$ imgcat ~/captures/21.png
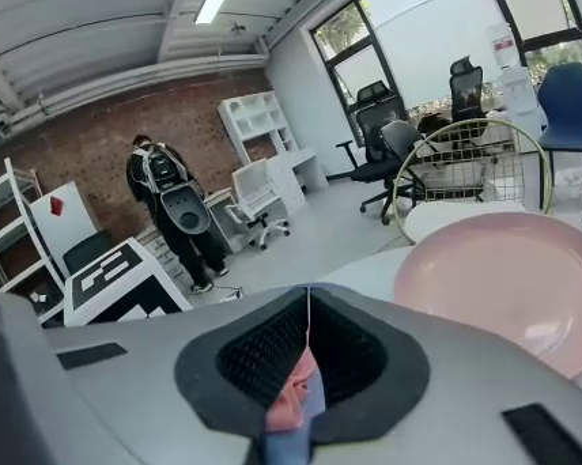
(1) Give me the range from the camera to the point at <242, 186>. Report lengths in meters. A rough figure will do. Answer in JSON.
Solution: {"estimate_m": 2.0}
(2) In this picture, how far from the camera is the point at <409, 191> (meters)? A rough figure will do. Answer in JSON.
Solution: {"estimate_m": 1.6}
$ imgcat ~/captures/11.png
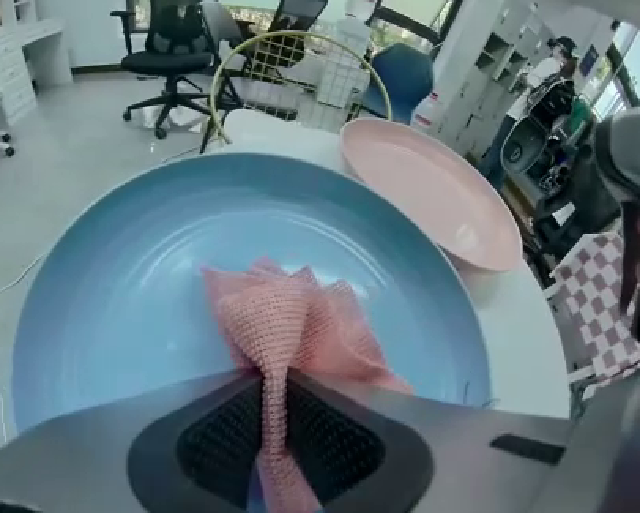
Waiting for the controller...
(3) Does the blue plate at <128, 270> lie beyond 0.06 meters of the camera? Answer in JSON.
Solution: {"estimate": true}
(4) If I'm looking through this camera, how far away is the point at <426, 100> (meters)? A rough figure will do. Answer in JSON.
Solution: {"estimate_m": 2.1}
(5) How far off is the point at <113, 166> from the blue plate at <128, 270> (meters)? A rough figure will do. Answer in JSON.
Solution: {"estimate_m": 1.4}
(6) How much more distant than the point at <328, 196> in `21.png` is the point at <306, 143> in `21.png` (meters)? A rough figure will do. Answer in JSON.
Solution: {"estimate_m": 0.6}
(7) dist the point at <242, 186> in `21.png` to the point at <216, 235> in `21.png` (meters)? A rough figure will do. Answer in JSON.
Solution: {"estimate_m": 0.8}
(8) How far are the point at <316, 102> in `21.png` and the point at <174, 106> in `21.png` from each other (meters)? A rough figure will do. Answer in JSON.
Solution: {"estimate_m": 2.1}
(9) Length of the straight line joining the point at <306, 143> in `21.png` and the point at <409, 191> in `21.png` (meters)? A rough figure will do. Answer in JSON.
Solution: {"estimate_m": 2.3}
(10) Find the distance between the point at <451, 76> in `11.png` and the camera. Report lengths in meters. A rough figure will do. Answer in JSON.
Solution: {"estimate_m": 2.0}
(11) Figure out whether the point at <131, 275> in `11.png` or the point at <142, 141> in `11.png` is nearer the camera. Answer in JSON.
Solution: {"estimate": "point at <131, 275> in `11.png`"}
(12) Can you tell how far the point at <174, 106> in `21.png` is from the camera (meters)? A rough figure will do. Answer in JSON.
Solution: {"estimate_m": 2.3}
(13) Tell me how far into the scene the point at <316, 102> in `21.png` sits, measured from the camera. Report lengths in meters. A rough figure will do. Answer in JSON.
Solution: {"estimate_m": 2.8}
